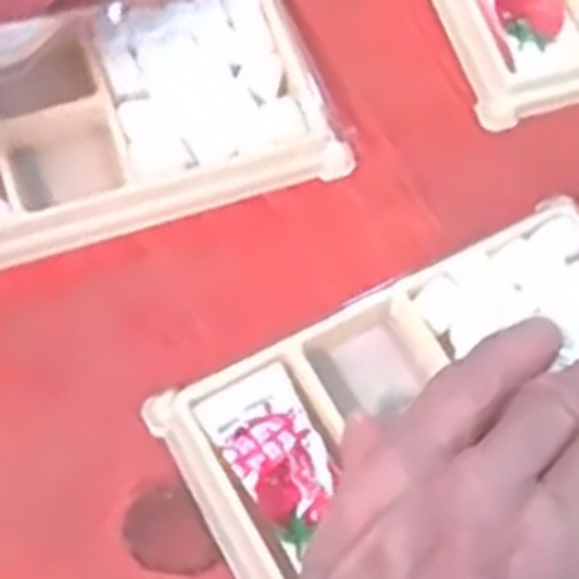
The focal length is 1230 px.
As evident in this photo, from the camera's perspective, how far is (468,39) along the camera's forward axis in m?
0.389

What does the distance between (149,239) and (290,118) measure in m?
0.055

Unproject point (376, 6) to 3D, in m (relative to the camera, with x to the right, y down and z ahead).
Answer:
(0.028, -0.091, 0.406)

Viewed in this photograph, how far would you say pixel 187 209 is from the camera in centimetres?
36.4

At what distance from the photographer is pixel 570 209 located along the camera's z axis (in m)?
0.352

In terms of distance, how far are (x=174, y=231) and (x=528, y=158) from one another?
109 mm

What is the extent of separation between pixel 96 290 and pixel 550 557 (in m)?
0.160

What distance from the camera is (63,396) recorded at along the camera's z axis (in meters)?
0.340

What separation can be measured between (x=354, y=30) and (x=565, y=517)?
0.642 feet

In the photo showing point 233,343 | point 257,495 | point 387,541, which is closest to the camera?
point 387,541

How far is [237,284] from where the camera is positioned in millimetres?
354

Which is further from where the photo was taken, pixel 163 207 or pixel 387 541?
pixel 163 207

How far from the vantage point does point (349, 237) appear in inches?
14.21

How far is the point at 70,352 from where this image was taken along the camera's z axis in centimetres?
34.7

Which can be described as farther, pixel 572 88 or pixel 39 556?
pixel 572 88

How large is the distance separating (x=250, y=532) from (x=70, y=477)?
52mm

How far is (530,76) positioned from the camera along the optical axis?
37.7 centimetres

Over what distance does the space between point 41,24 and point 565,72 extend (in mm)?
161

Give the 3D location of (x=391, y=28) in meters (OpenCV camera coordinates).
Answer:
(0.033, -0.083, 0.401)

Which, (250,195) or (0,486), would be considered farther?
(250,195)

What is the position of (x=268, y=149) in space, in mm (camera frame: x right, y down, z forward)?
(-6, -41, 365)

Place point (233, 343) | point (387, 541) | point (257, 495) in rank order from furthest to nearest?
point (233, 343)
point (257, 495)
point (387, 541)

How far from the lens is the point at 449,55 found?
39.3 centimetres
